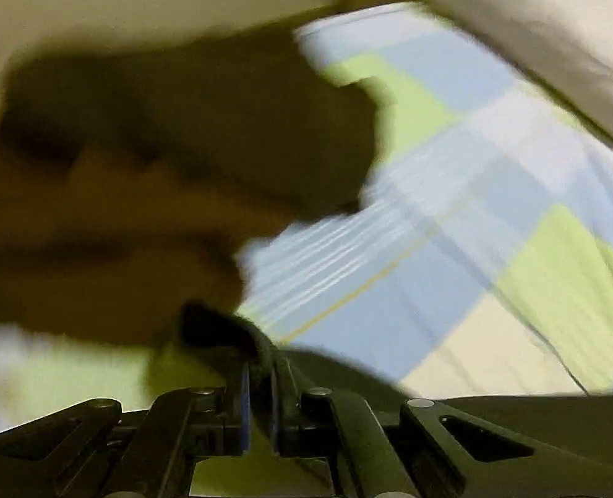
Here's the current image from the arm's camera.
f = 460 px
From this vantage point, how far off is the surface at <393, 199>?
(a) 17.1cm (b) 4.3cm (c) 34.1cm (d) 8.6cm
c
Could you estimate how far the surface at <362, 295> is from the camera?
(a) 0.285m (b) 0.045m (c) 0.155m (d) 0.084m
a
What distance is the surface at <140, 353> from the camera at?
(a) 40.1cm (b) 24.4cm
b
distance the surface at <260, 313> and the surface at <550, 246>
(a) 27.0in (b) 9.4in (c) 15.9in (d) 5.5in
b
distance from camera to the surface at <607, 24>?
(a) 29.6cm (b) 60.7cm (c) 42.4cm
c
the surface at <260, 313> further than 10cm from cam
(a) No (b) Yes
b
